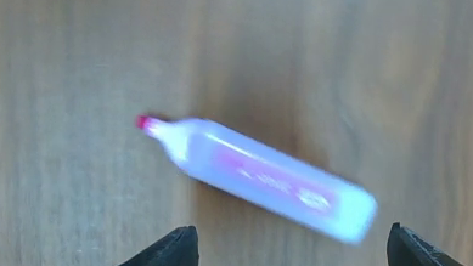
**Report the distance the stubby pink marker near [221, 158] lies ahead of the fingertips along the gripper's heading. (in cm) Spell it out.**
Four centimetres.

**Which way must you shift to be aligned with the stubby pink marker near [221, 158]: left or right?**
Left.

